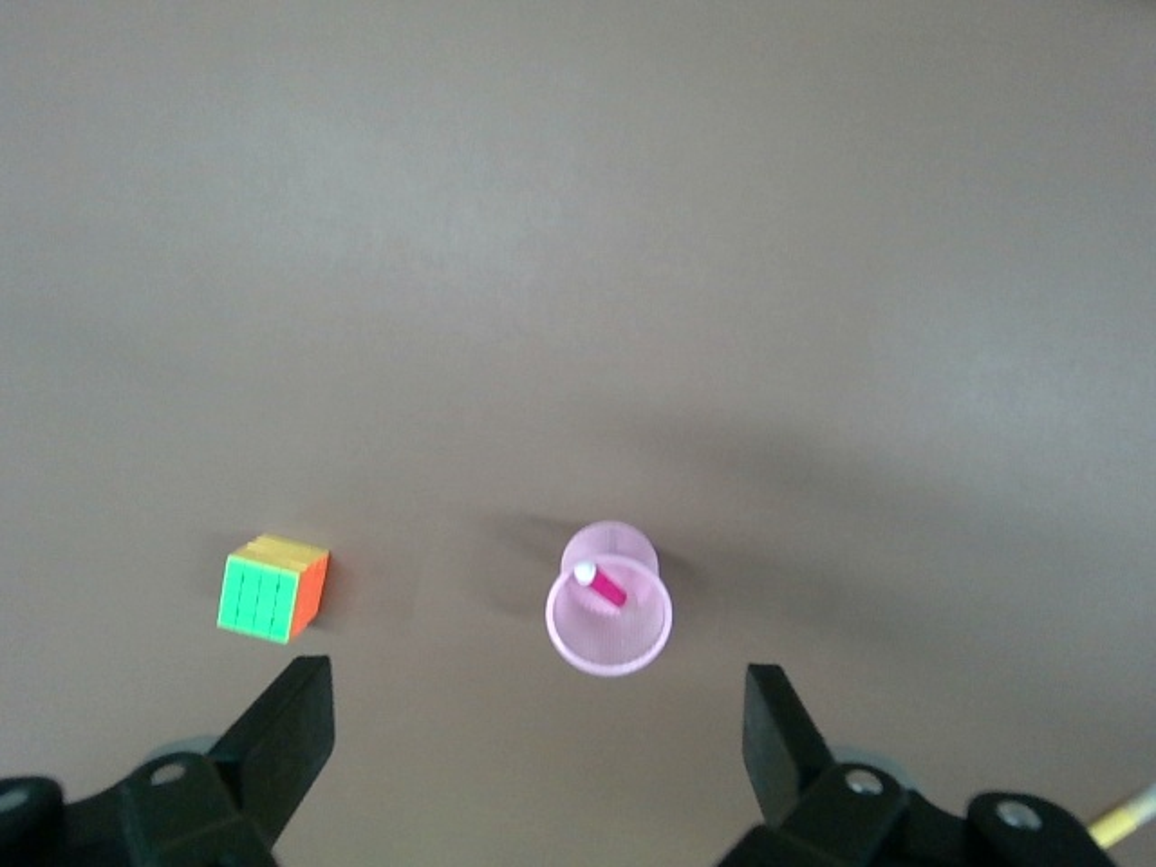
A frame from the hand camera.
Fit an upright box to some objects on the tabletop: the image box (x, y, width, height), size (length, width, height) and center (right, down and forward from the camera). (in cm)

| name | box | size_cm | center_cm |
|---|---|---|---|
| colorful puzzle cube | [217, 535, 112, 108] | [7.0, 6.9, 5.6] | [-24.7, 12.4, 58.0] |

